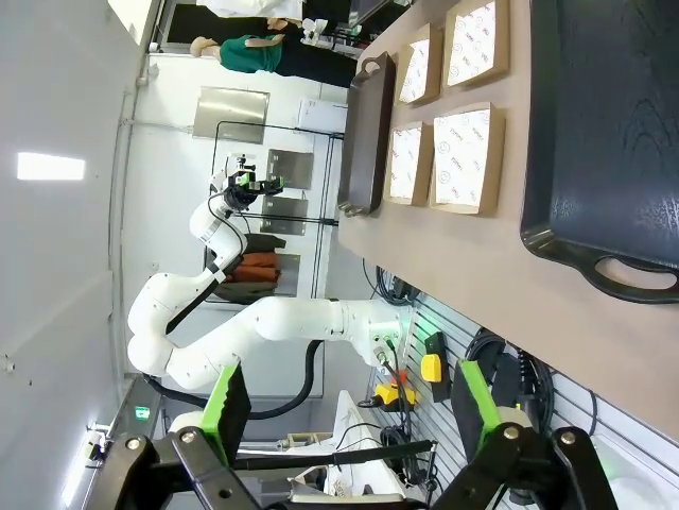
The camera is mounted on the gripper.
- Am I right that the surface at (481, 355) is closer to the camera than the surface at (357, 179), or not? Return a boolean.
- true
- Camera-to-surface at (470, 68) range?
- about 48.5 cm
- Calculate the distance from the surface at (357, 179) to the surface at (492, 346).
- about 56.6 cm
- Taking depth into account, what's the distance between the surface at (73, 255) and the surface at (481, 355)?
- about 327.7 cm
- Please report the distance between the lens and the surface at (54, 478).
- about 202.2 cm
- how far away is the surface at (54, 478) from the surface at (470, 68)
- about 343.9 cm
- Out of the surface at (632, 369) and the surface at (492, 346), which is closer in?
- the surface at (632, 369)
